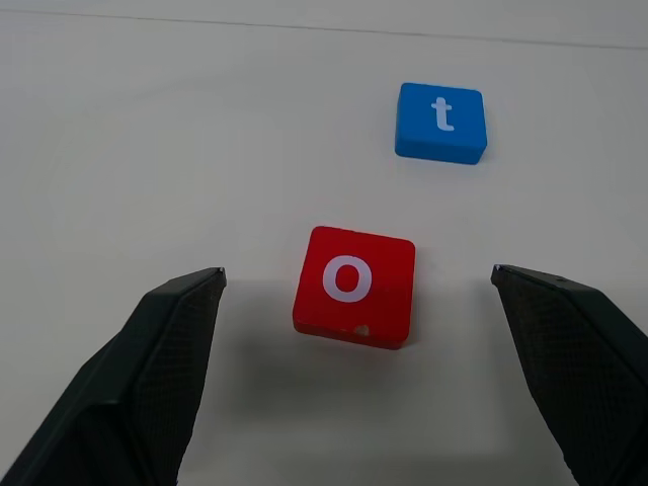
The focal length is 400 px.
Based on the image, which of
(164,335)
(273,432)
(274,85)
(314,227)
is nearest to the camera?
(164,335)

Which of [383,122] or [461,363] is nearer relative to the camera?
[461,363]

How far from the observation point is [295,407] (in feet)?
0.340

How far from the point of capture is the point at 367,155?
0.505 feet

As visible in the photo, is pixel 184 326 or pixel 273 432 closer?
pixel 184 326

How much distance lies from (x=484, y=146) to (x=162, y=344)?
131mm

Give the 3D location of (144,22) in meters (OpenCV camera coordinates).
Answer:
(-0.087, -0.109, 0.196)

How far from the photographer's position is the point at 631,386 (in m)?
0.060

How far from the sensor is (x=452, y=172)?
0.152 m

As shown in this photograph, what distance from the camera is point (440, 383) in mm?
108

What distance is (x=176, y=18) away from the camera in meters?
0.199

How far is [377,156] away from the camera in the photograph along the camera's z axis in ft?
0.505

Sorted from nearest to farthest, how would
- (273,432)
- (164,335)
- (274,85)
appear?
(164,335)
(273,432)
(274,85)

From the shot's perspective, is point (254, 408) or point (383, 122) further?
point (383, 122)

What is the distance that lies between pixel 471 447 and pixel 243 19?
0.207 m

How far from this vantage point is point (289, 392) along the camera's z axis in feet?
0.346

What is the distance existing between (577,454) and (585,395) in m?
0.011

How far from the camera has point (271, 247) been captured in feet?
0.418

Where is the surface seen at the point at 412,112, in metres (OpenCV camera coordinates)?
(0.036, -0.051, 0.155)

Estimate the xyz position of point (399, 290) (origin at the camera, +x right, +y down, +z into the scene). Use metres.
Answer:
(0.023, 0.013, 0.113)

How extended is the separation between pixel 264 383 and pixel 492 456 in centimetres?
6.0

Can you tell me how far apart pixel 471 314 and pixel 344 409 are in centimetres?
4.6

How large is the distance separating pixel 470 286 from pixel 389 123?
0.077 m
